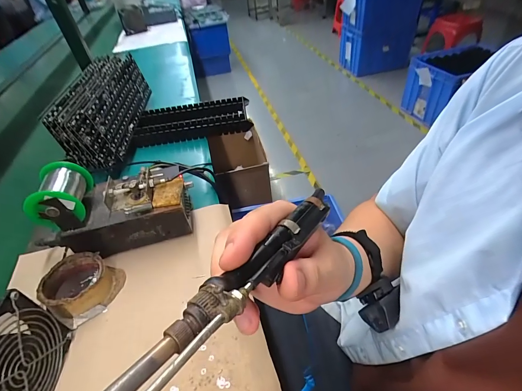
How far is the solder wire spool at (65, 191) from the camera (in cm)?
42.2
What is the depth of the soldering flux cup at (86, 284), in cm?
40.9
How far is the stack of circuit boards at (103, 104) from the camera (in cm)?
70.5
